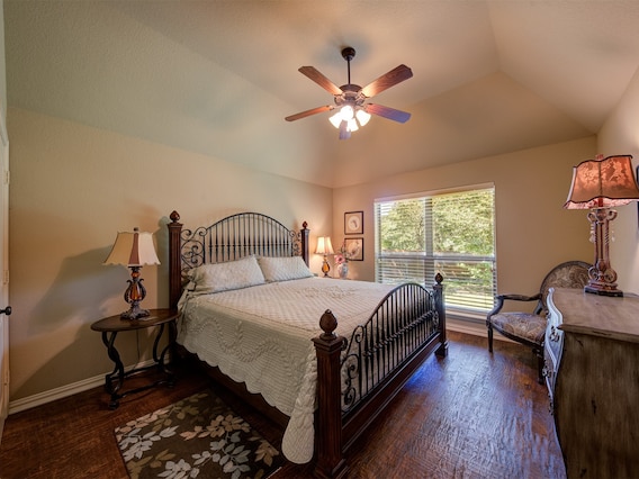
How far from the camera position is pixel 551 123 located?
9.13ft

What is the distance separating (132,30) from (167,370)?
2.96m

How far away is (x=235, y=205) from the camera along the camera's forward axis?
3.74 metres

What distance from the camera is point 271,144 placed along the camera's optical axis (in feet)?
12.3

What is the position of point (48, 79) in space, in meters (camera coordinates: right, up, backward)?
(-2.17, 1.29, -2.24)

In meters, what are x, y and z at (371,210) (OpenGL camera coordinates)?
(0.95, 0.51, -4.65)

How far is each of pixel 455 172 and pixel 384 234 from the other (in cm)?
150

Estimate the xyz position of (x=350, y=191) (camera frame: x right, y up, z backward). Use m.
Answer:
(0.61, 0.91, -4.97)

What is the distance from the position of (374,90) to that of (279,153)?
2.15 m

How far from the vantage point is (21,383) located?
224 centimetres

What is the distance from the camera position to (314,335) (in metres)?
1.61

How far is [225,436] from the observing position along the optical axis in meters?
1.84

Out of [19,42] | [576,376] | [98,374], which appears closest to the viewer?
[576,376]

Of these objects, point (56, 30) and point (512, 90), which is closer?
point (56, 30)

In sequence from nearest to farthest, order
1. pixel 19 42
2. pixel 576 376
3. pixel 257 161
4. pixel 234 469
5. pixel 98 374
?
pixel 576 376 → pixel 234 469 → pixel 19 42 → pixel 98 374 → pixel 257 161

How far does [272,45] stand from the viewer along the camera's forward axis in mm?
2326

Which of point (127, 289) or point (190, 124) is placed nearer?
point (127, 289)

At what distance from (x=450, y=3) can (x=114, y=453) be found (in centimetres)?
379

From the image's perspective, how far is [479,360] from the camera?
2.75 metres

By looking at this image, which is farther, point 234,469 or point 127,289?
point 127,289

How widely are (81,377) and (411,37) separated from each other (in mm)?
4156

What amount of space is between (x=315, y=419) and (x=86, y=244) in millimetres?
2578

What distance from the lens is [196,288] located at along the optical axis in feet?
9.48
